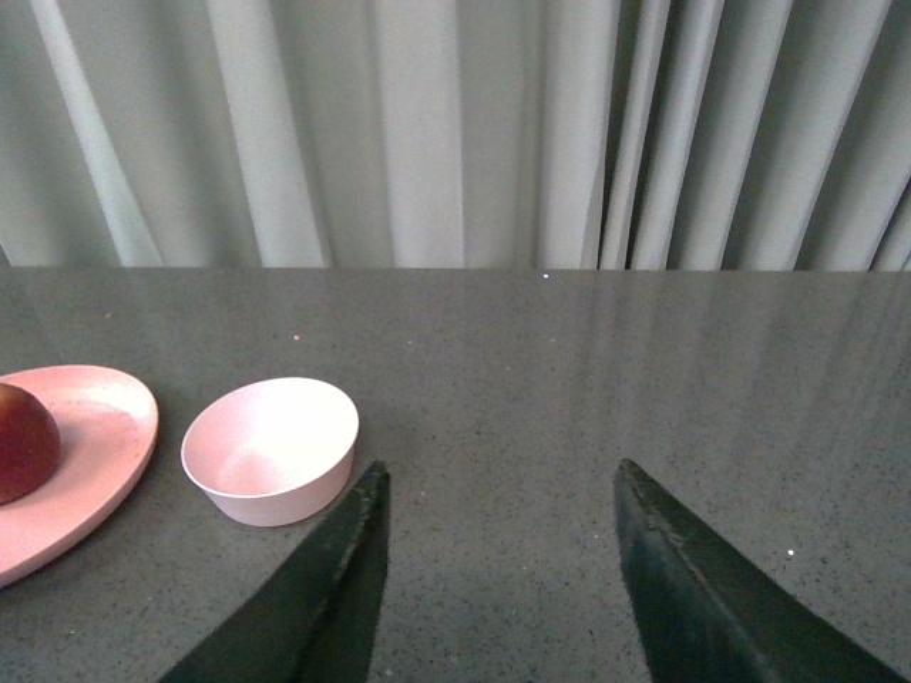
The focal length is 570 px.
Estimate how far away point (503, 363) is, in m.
0.537
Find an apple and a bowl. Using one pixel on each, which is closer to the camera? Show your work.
Apple: pixel (30, 434), depth ≈ 38.8 cm
Bowl: pixel (266, 451), depth ≈ 42.8 cm
Depths: 38.8 < 42.8
Answer: apple
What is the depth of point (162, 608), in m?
0.329
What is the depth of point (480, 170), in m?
0.640
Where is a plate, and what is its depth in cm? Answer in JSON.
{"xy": [103, 409], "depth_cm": 47.3}
